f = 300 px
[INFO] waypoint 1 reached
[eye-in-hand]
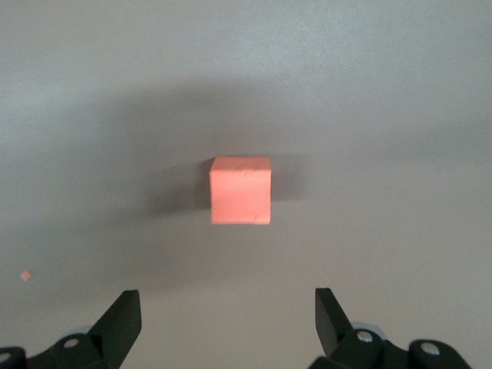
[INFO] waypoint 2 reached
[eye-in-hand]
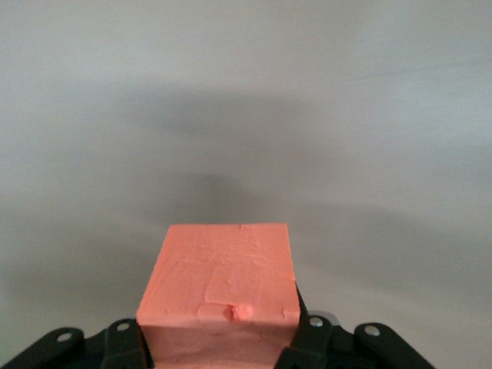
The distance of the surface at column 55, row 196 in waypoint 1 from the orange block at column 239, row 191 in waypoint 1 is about two hundred forty-eight millimetres.
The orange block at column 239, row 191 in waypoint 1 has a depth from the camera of three hundred nine millimetres.
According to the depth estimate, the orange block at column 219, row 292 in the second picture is one hundred twenty-three millimetres from the camera.
